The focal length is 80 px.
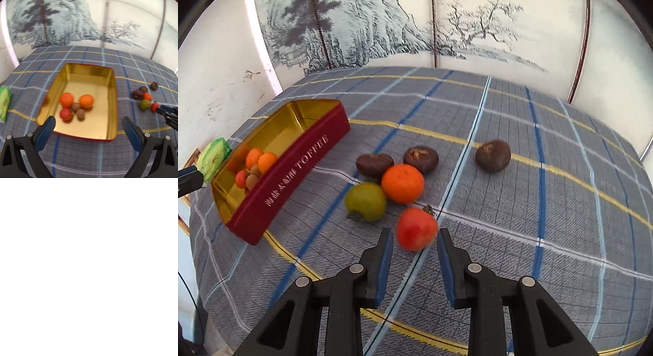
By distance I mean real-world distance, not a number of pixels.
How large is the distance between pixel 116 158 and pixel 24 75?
0.479m

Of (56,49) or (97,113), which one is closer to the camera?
(97,113)

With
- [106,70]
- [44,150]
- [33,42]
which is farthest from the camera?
[33,42]

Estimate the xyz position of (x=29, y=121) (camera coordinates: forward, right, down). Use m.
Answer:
(0.185, -0.175, 0.094)

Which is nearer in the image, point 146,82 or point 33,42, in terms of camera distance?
point 146,82

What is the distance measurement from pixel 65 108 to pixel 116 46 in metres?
0.667

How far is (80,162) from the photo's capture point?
133 mm

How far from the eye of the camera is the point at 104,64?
38.8cm

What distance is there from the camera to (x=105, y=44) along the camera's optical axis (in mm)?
638

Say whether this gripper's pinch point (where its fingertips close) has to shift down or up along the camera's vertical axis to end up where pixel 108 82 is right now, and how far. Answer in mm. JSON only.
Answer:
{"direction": "up", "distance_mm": 65}

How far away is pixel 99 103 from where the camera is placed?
0.801 feet

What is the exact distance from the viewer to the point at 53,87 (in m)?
0.223

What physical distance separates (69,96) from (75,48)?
0.431m

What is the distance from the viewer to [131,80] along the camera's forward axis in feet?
1.065

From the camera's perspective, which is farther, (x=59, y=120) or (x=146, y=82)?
(x=146, y=82)

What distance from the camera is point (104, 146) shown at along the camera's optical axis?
0.163 meters

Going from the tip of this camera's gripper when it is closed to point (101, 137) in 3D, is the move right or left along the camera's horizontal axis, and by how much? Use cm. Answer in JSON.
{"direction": "right", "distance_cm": 3.1}

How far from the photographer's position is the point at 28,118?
0.632ft

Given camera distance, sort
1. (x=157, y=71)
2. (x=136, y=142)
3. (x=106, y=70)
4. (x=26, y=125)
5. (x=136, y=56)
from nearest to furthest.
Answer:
(x=136, y=142) → (x=26, y=125) → (x=106, y=70) → (x=157, y=71) → (x=136, y=56)

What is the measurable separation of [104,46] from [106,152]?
2.368ft

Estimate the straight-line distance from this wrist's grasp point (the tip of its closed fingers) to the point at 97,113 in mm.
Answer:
101

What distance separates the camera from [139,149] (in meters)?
0.051

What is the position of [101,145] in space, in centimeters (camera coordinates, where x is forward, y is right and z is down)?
(16.4, 2.9, 13.3)

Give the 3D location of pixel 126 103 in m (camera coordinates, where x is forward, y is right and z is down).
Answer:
(0.244, 0.117, 0.044)

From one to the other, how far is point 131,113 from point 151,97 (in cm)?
10.7

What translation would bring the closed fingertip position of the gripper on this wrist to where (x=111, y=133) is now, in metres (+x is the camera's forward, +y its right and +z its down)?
(0.038, 0.054, 0.060)

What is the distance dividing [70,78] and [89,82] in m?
0.076
